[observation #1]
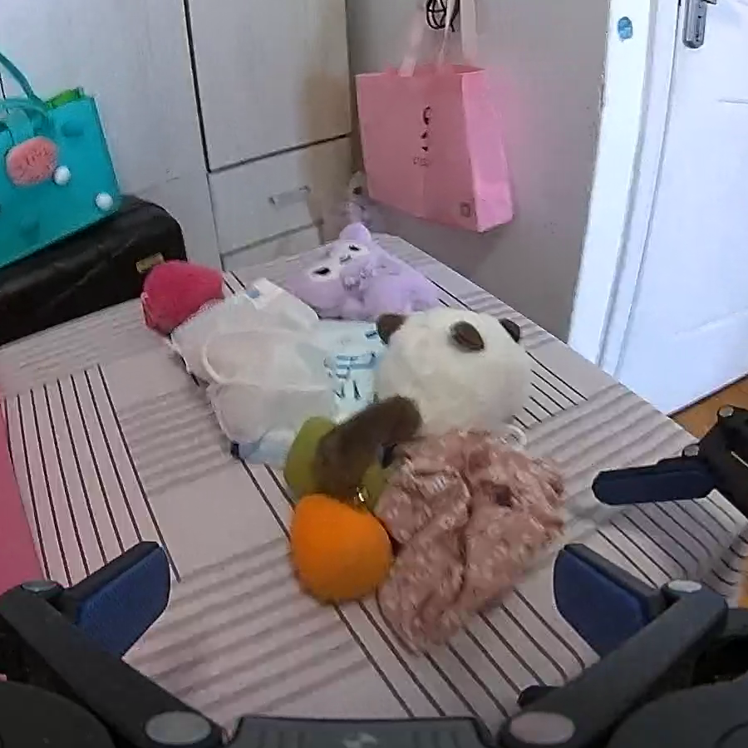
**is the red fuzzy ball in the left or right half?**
left

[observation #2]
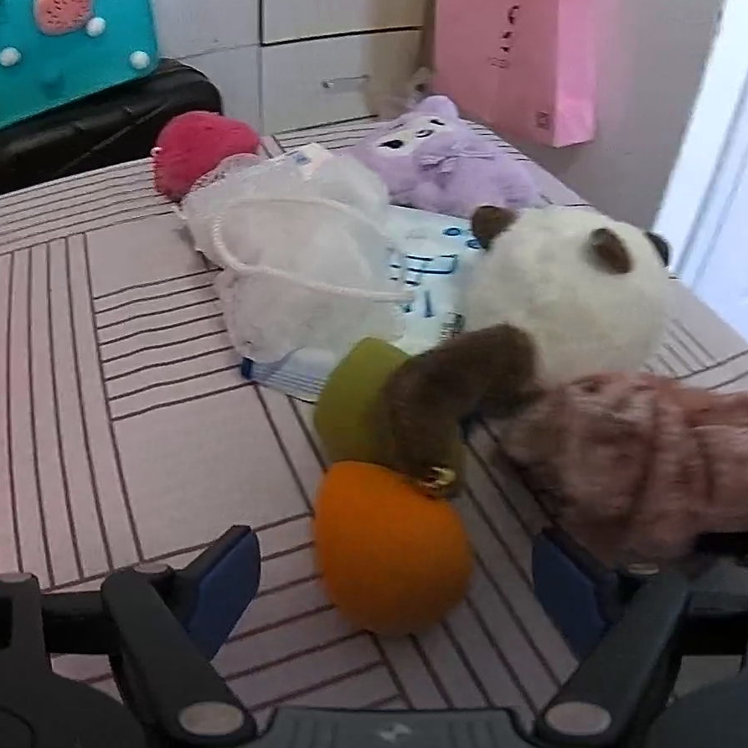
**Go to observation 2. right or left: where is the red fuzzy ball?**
left

